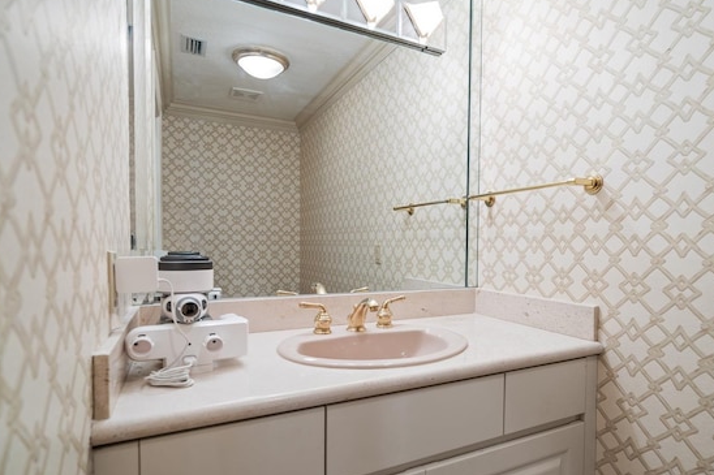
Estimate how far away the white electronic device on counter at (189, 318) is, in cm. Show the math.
Opposite edges: (181, 251), (181, 387)
Actual span ≈ 28.5 cm
Span in pixels = 387 − 251 = 136 px
Focal length ≈ 390 px
Distance from the camera = focal length × actual span / span in pixels = 390 × 28.5 / 136 = 81.7 cm
